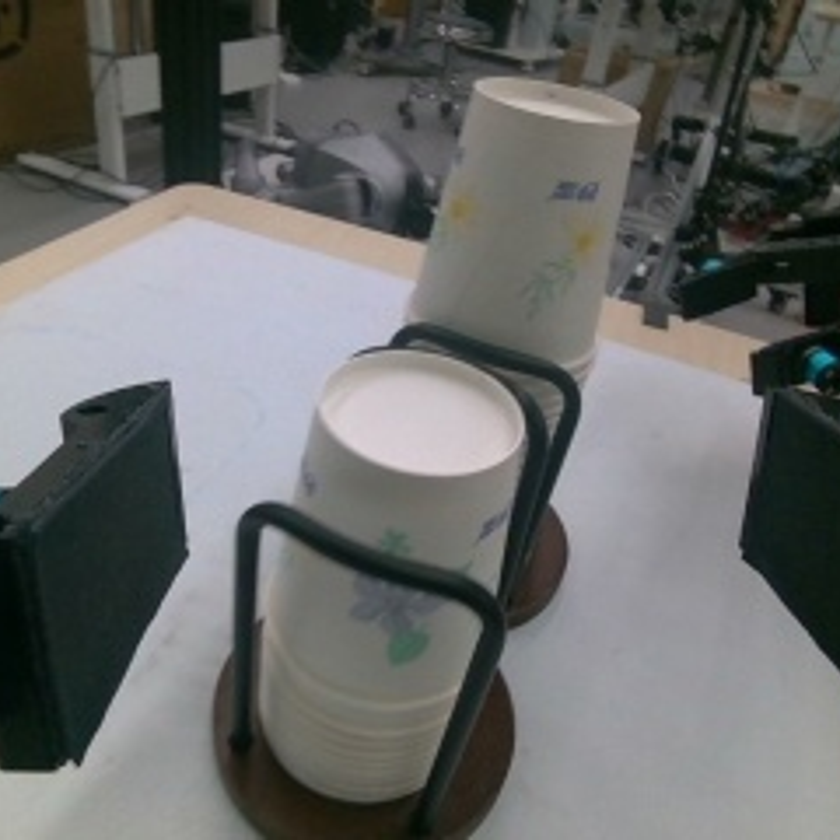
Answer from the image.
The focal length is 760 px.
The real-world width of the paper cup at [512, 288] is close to 5.6 centimetres.
